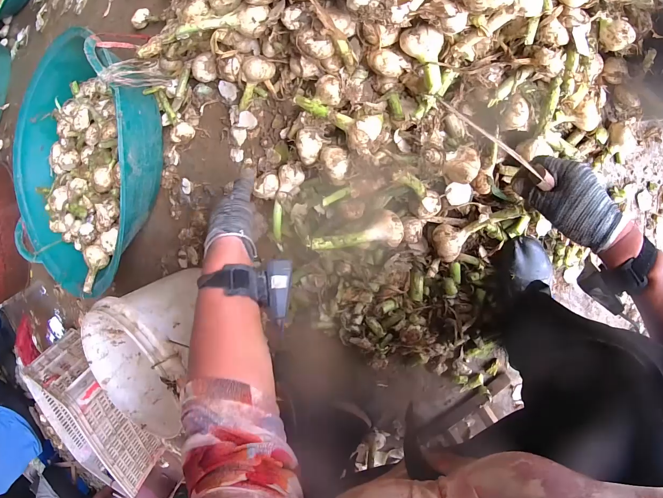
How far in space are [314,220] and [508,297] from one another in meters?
0.34

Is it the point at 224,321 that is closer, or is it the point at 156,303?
the point at 224,321

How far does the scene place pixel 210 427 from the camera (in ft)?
0.83

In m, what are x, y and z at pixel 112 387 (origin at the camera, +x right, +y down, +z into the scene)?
(-0.443, 0.260, 0.502)

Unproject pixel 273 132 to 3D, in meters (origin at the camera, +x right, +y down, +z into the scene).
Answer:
(-0.097, -0.192, 0.514)

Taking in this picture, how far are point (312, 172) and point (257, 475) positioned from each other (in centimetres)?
42.5

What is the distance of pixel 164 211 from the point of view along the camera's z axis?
2.047 feet

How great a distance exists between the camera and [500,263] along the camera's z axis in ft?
1.59

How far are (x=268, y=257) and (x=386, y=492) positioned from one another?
1.485ft

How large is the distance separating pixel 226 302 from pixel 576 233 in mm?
374

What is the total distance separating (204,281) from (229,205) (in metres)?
0.10

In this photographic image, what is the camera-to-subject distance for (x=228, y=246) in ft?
1.17

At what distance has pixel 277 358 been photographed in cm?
66.1

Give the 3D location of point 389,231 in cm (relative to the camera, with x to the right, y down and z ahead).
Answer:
(7.8, -2.4, 44.2)

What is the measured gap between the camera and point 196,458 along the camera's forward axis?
0.23 m

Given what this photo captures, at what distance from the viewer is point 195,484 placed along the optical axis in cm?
21.2

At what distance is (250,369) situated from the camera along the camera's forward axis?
31.1 centimetres

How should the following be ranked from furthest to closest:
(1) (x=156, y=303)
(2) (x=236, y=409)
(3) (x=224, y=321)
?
1. (1) (x=156, y=303)
2. (3) (x=224, y=321)
3. (2) (x=236, y=409)

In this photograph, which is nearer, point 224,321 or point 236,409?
point 236,409

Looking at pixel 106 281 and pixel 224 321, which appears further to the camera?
pixel 106 281

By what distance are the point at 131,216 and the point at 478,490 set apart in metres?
0.60

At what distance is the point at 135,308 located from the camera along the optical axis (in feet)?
1.46

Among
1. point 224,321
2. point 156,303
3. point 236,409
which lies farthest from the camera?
point 156,303
